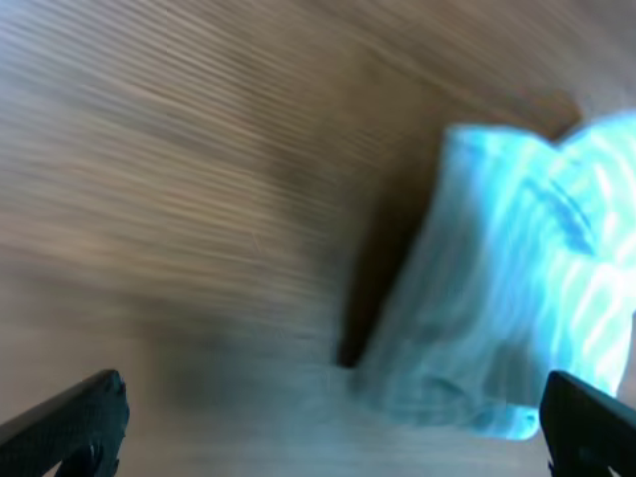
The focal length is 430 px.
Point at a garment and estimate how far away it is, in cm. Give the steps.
Position in the image: (526, 282)
Edge pixels: (474, 429), (591, 125)
Size in pixels = √((591 - 474)² + (429 - 125)²) = 326 px
Physical size ≈ 14.3 cm
Depth = focal length × physical size / size in pixels = 430 × 14.3 / 326 = 18.9 cm
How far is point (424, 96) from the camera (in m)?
0.154
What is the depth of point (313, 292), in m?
0.169
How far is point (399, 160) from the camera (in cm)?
16.0
